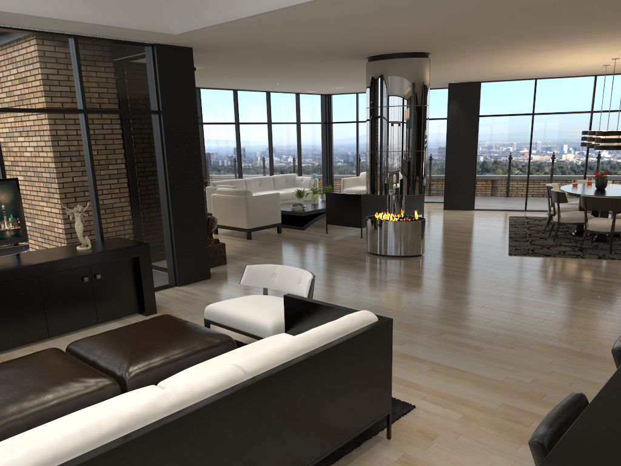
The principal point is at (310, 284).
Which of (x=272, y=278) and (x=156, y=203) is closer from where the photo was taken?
(x=272, y=278)

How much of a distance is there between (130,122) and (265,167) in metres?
6.97

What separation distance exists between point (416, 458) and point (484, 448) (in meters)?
0.40

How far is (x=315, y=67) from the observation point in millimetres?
8188

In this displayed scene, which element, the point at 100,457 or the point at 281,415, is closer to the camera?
the point at 100,457

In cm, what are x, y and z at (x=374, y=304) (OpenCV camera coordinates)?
(67, 22, 562)

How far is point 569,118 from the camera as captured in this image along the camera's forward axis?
11.0 metres

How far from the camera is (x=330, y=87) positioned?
38.4 ft

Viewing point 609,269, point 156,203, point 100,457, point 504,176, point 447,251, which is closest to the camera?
point 100,457

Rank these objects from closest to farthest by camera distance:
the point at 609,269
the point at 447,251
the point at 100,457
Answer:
the point at 100,457
the point at 609,269
the point at 447,251

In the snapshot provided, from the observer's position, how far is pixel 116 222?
589cm

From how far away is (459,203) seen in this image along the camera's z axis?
12.1 meters

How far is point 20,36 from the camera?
4.91 meters

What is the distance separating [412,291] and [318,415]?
3683 mm

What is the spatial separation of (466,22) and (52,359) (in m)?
4.68

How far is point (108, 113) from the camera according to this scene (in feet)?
18.3

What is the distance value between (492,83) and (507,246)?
4.85 meters

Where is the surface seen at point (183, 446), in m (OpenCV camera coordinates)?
(-0.48, 0.61, 2.00)

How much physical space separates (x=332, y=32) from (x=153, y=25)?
1762 mm

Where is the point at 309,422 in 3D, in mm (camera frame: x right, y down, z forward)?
(-4, 654, 2546)

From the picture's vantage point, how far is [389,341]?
2965 millimetres

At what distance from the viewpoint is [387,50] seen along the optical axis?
6.76m

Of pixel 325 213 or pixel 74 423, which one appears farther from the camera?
pixel 325 213
